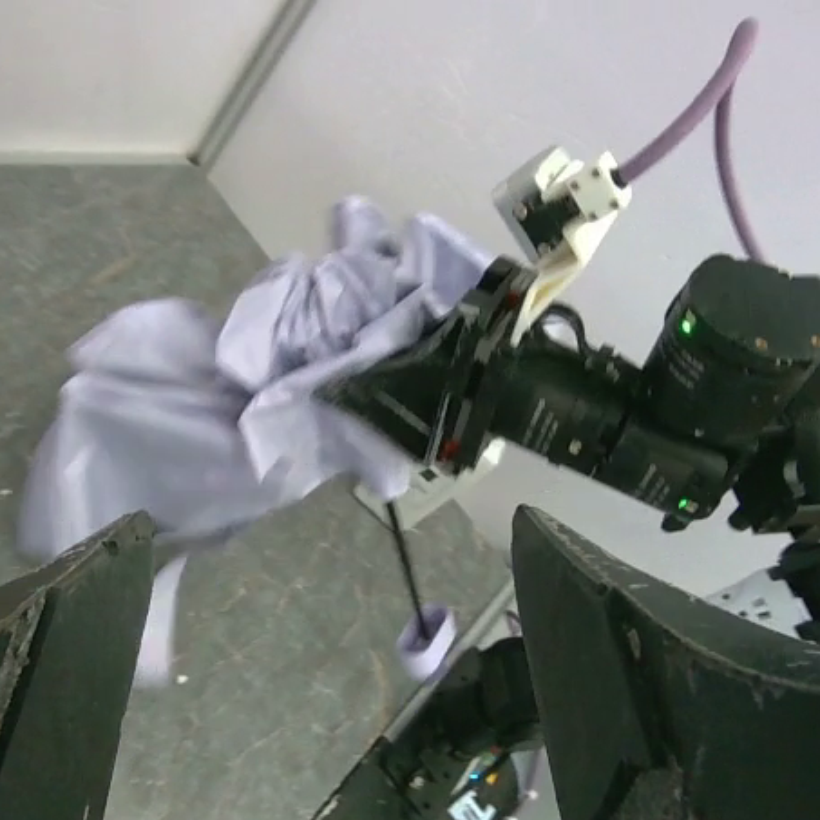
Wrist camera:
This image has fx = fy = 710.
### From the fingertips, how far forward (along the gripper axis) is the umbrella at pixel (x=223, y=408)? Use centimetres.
approx. 18.8 centimetres

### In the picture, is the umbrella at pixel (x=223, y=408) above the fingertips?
yes

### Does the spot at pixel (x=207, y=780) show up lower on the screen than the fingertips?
yes

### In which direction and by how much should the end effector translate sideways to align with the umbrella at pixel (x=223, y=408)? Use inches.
left 2.5 inches

